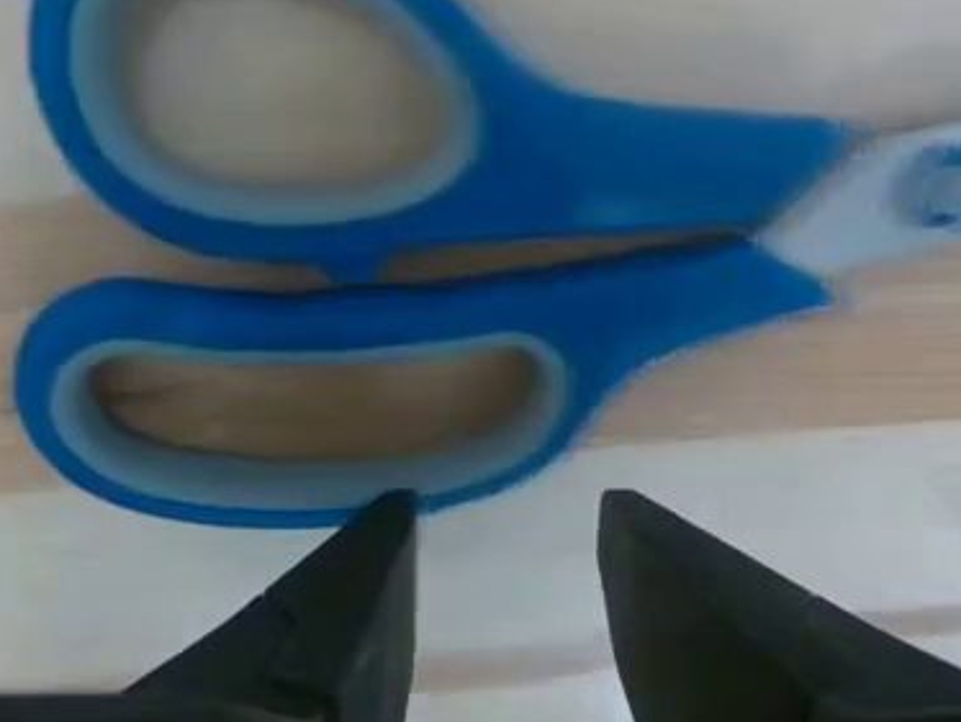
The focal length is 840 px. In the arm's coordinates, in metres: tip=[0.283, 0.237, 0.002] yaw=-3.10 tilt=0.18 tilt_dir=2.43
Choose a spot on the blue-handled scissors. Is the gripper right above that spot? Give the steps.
Blue-handled scissors: pixel (466, 309)
Going straight down, the gripper lands at: (500, 491)
Offset right in the picture ≈ -0.006 m
Offset up in the picture ≈ 0.027 m
Picture right, in the arm's axes = (cos(yaw), sin(yaw)) = (cos(-3.10), sin(-3.10)) = (-0.999, -0.042)
Picture up, in the arm's axes = (-sin(yaw), cos(yaw)) = (0.042, -0.999)
Move = offset right × picture right + offset up × picture up = -0.006 × (-0.999, -0.042) + 0.027 × (0.042, -0.999) = (0.007, -0.027) m
Goal = tip + move = (0.283, 0.237) + (0.007, -0.027) = (0.290, 0.210) m
Length of the move = √(0.007² + (-0.027)²) = 0.028 m
Lined up (within 0.02 m)? 0.028 ≥ 0.02, so no
